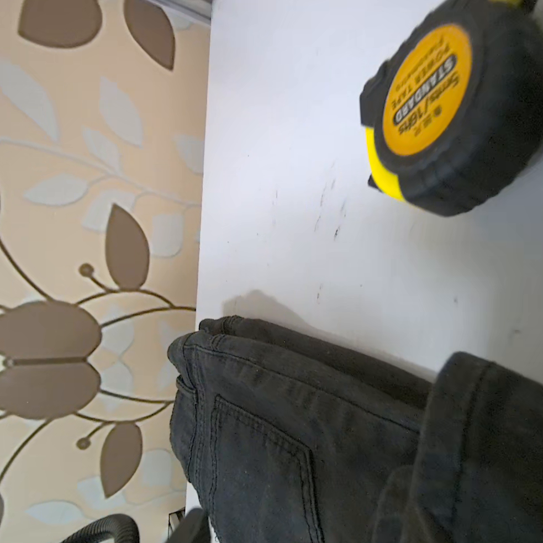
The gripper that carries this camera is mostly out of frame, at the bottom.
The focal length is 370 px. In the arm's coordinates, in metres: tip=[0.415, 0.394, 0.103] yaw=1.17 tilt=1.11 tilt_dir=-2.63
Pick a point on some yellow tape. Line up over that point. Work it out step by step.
Yellow tape: at (441, 103)
Going straight down, the gripper lands at: (430, 492)
Offset right in the picture ≈ 0.015 m
Offset up in the picture ≈ 0.117 m
Picture right, in the arm's axes = (cos(yaw), sin(yaw)) = (cos(1.17), sin(1.17)) = (0.390, 0.921)
Picture up, in the arm's axes = (-sin(yaw), cos(yaw)) = (-0.921, 0.390)
Move = offset right · picture right + offset up · picture up = 0.015 · (0.390, 0.921) + 0.117 · (-0.921, 0.390) = (-0.102, 0.059) m
Target = tip + move = (0.415, 0.394) + (-0.102, 0.059) = (0.313, 0.453) m
Distance to move = √((-0.102)² + 0.059²) = 0.118 m
Lined up to begin with (within 0.02 m)? 0.118 ≥ 0.02, so no
